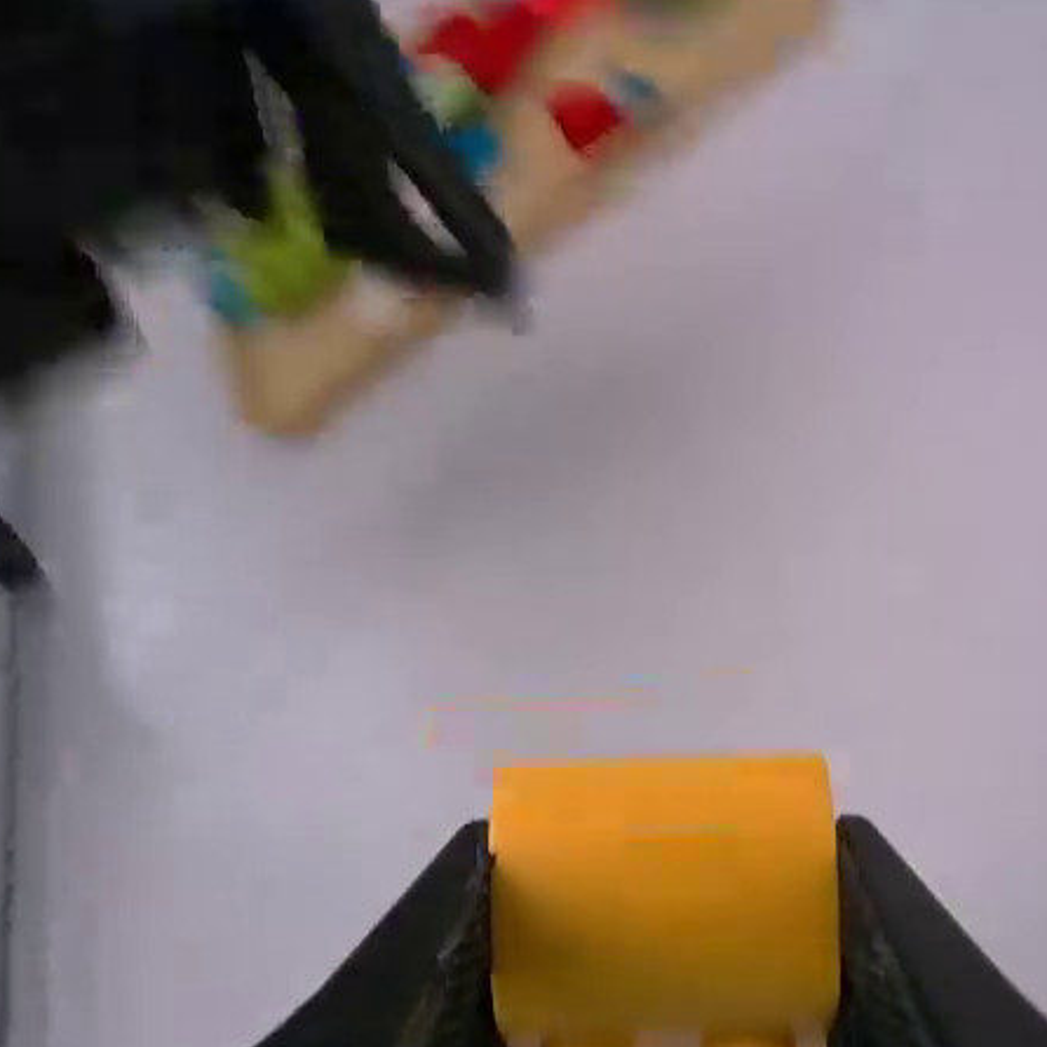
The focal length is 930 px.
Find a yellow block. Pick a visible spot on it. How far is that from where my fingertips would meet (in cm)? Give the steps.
Where the fingertips would meet: at (671, 872), depth ≈ 9.5 cm
Yellow block: at (665, 897), depth ≈ 8.1 cm
Ahead = object depth − fingertip depth = 8.1 − 9.5 = -1.4 cm
Right of the fingertips ≈ -0.1 cm
Down from the fingertips ≈ -0.3 cm
Total distance = √(ahead² + right² + down²) = √((-1.4)² + (-0.1)² + (-0.3)²) = 1.4 cm
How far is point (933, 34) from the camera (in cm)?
41.0
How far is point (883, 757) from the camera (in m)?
0.273
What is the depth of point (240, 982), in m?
0.340
